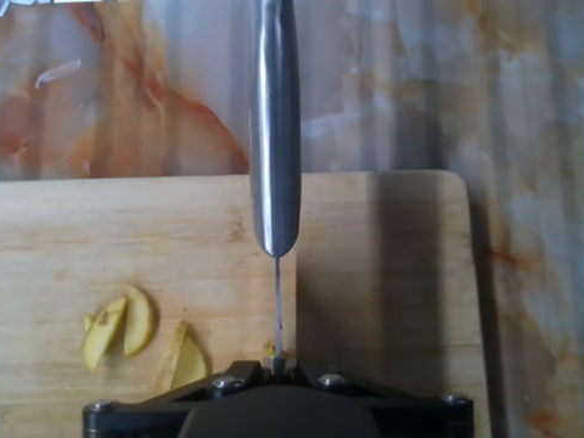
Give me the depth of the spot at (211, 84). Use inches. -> 13.3
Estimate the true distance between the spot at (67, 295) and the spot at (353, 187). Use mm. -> 166
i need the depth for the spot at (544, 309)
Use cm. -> 32.1
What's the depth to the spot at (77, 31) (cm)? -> 34.0
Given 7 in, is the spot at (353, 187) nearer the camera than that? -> nope
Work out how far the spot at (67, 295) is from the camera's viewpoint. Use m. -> 0.295
